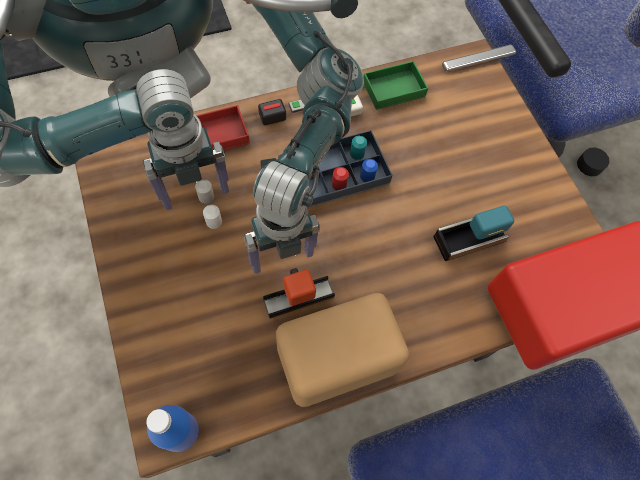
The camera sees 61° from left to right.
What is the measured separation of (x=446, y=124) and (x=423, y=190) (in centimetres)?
18.4

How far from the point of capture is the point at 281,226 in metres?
0.77

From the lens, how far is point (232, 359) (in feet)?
3.27

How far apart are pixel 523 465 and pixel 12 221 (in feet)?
5.76

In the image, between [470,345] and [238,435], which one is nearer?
[238,435]

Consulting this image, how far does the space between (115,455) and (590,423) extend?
4.194ft

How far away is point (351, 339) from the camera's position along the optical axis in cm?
88.8

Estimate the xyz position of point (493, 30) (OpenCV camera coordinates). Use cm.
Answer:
(49.9, -60.3, 157.7)

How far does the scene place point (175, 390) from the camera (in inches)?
38.12

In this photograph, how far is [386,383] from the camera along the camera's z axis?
99.1 centimetres

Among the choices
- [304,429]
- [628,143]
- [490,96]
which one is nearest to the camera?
[490,96]

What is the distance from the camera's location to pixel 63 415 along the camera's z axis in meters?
1.65

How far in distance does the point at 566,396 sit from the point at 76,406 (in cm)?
136.5

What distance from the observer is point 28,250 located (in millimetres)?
1858

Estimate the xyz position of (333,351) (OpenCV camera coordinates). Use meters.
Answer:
(0.022, 0.179, 0.879)

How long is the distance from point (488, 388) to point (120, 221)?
124.3 centimetres

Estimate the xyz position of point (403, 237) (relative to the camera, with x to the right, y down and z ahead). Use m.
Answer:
(0.169, -0.005, 1.113)

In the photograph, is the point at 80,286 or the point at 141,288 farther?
the point at 80,286

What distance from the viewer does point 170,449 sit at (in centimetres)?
86.0

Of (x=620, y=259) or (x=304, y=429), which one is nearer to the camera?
(x=620, y=259)

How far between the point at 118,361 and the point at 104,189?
36.1 cm

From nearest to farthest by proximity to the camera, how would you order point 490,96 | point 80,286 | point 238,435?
point 238,435, point 490,96, point 80,286

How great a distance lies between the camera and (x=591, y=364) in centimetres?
117.3
